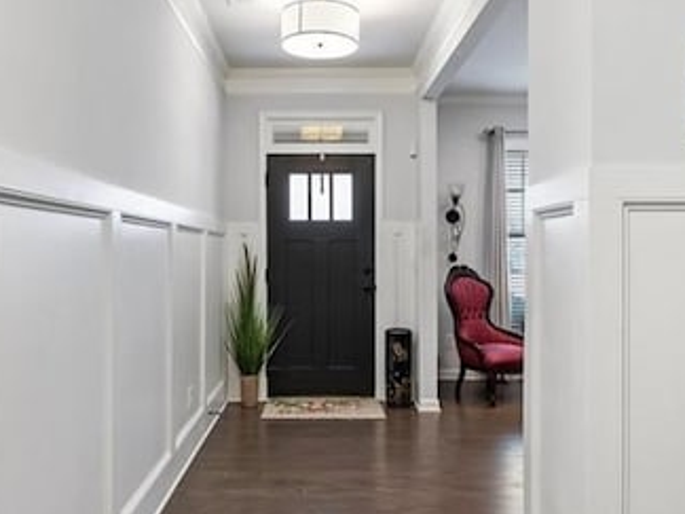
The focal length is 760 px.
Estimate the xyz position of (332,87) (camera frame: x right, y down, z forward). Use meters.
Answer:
(-0.08, -1.32, 5.87)

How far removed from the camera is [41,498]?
1897 millimetres

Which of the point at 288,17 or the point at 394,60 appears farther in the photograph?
the point at 394,60

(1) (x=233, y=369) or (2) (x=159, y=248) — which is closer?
(2) (x=159, y=248)

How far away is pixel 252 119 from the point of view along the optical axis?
232 inches

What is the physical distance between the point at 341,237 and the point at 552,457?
380cm

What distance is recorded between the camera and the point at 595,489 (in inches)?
79.2

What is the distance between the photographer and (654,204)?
6.63ft

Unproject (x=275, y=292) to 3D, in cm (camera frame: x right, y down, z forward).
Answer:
(-53, 29, 601)

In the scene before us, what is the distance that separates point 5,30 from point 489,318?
18.2ft

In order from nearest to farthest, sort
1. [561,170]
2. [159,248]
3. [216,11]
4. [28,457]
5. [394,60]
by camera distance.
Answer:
[28,457]
[561,170]
[159,248]
[216,11]
[394,60]

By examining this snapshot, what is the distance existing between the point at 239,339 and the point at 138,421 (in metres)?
2.75

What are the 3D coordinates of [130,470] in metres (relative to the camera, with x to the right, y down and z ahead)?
(-0.78, 0.78, 2.74)

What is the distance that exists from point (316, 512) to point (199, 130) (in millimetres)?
2454

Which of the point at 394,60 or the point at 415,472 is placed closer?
the point at 415,472

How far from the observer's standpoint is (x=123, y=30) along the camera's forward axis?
2742 millimetres

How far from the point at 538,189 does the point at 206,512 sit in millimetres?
1969

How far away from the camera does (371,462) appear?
411 cm

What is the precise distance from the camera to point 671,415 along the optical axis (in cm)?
204

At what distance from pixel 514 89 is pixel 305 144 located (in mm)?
2013

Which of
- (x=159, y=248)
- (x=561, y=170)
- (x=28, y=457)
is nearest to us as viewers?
(x=28, y=457)

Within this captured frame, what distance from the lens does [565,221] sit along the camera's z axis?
7.38 ft

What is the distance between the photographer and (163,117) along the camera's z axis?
11.5ft
